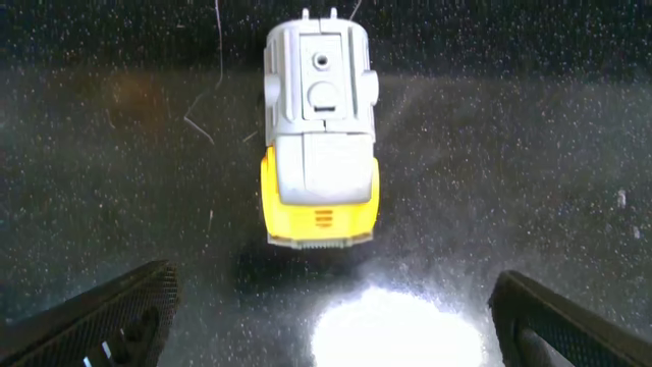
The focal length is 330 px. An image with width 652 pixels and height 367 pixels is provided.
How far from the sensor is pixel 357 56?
13.8cm

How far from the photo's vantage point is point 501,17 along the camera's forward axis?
8.79 inches

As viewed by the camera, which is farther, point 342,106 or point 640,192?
point 640,192

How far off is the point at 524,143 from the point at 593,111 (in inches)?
2.20

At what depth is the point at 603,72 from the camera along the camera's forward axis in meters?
0.22

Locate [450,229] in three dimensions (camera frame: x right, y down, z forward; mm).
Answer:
(81, 28, 202)

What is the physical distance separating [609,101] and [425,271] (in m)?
0.17

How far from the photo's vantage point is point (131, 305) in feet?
0.26

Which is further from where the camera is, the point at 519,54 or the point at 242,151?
the point at 519,54

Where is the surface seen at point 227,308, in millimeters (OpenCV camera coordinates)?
(-52, 71, 189)

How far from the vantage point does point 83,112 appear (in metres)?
0.20

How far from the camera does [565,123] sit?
0.22 metres

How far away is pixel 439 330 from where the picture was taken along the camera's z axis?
0.20m

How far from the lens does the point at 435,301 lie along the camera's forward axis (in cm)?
19.7

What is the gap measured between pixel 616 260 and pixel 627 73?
0.13 m

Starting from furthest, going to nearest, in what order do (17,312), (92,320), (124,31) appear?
(124,31) → (17,312) → (92,320)

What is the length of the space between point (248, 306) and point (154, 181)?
0.299ft

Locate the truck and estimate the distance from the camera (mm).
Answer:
(321, 134), 134 mm
